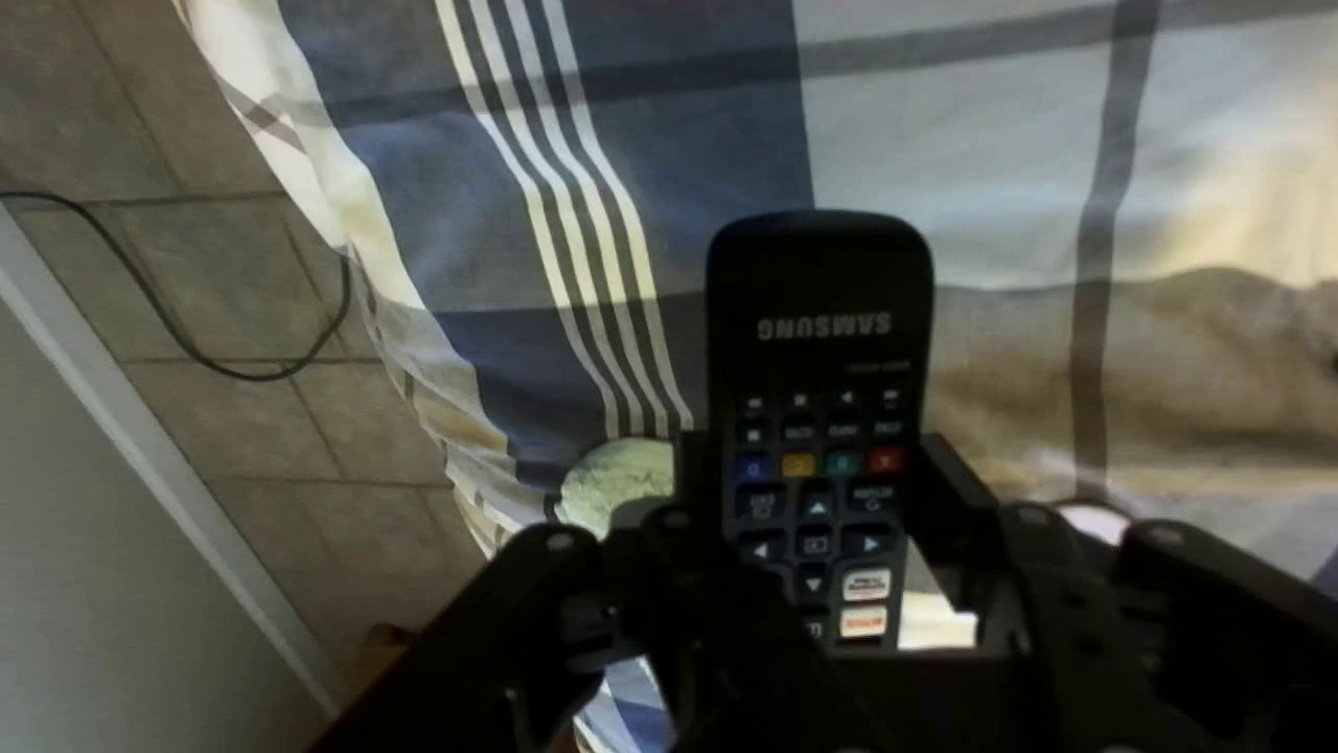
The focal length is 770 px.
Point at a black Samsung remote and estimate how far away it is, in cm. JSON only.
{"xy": [820, 275], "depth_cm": 13.4}
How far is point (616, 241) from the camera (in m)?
0.252
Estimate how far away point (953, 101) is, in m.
0.203
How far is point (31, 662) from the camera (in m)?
1.257
